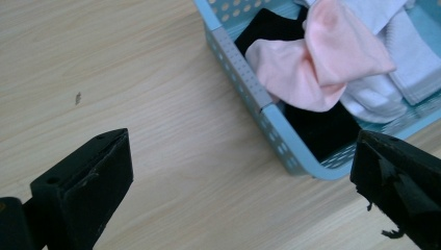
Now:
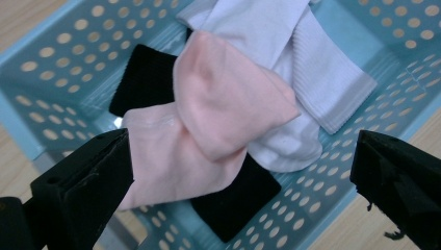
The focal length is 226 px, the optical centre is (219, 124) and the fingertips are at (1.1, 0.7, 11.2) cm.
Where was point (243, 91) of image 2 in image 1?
[355, 37]
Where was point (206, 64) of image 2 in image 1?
[332, 12]
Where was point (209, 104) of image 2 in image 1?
[327, 42]
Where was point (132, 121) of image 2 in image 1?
[262, 43]
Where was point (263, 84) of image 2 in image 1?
[370, 39]
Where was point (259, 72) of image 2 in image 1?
[367, 31]
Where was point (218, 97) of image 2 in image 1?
[337, 36]
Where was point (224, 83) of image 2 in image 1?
[344, 27]
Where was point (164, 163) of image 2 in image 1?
[289, 70]
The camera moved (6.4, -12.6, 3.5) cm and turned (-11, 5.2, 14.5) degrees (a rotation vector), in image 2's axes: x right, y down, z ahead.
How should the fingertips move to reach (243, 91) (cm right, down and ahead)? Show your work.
Match in image 1: (355, 37)
Lens distortion: small
With the camera's turn undone = (355, 37) rotated by (11, -5.2, -14.5) degrees = (309, -44)
Parallax in y = -44 - 91 = -135 px
Pixels from centre = -44 - 124 = -168 px
Depth = (focal length × move down - pixels from centre × move ahead) / parallax = (226 × (-12.6) - (-168) × 3.5) / (-135) = (-2847.6 - (-588)) / (-135) = -2259.6 / (-135) = 16.7 cm
Right of the camera = (x - centre x) × depth / focal length = (243 - 219) × 16.7 / 226 = 1.8 cm
Down from the camera = (y - centre y) × depth / focal length = (91 - 124) × 16.7 / 226 = -2.4 cm
Offset = (right, down, depth) - fingertips = (1.8, -2.4, 16.7) - (1.1, 0.7, 11.2) = (0.7, -3.1, 5.5) cm
Would the fingertips close on that exact spot? no
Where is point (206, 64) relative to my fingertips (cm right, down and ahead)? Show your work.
Match in image 1: (332, 12)
Lens distortion: small
With the camera's turn undone = (332, 12) rotated by (11, -5.2, -14.5) degrees = (281, -69)
Parallax in y = -69 - 64 = -133 px
Pixels from centre = -69 - 124 = -193 px
Depth = (focal length × move down - pixels from centre × move ahead) / parallax = (226 × (-12.6) - (-193) × 3.5) / (-133) = (-2847.6 - (-675.5)) / (-133) = -2172.1 / (-133) = 16.3 cm
Right of the camera = (x - centre x) × depth / focal length = (206 - 219) × 16.3 / 226 = -0.9 cm
Down from the camera = (y - centre y) × depth / focal length = (64 - 124) × 16.3 / 226 = -4.3 cm
Offset = (right, down, depth) - fingertips = (-0.9, -4.3, 16.3) - (1.1, 0.7, 11.2) = (-2.0, -5.0, 5.1) cm
Would the fingertips close on that exact spot? no
